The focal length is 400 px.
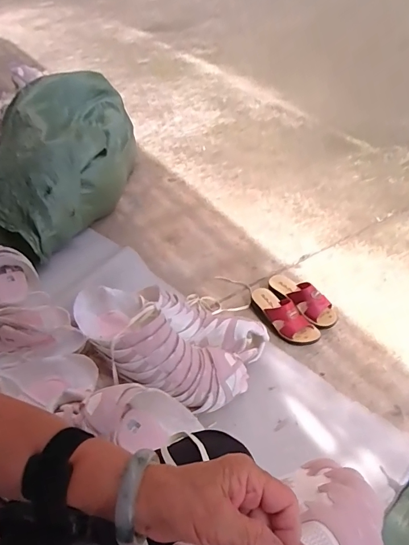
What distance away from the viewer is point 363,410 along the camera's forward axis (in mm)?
920

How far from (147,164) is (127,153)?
299mm

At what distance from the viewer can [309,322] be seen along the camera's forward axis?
107.0cm

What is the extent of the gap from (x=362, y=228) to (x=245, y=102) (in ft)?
3.555

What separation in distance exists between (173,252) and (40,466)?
1121 mm

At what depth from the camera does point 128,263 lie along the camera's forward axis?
1.250 metres

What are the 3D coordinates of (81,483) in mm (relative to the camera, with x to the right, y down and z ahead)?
(-84, 144, 245)

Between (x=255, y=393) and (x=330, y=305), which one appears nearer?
(x=255, y=393)

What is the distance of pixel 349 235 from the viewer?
142.3 centimetres

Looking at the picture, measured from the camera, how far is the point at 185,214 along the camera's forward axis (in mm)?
1516

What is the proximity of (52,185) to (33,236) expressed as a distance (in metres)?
0.167

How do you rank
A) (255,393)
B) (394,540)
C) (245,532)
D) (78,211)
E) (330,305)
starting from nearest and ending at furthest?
(245,532)
(394,540)
(255,393)
(330,305)
(78,211)

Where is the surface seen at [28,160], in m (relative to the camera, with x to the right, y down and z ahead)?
(-0.535, -0.319, 1.258)

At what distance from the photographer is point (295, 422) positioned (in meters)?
0.897

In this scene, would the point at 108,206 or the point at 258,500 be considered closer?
the point at 258,500

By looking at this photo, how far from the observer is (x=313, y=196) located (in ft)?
5.243

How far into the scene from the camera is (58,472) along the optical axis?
25.4 cm

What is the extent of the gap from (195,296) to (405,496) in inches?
28.62

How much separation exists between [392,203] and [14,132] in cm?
135.1

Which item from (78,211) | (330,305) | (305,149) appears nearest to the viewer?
(330,305)

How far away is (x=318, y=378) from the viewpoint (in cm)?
98.7

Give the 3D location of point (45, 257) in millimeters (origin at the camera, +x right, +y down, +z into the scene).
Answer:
(-501, -32, 1255)

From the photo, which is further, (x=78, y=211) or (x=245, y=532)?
(x=78, y=211)
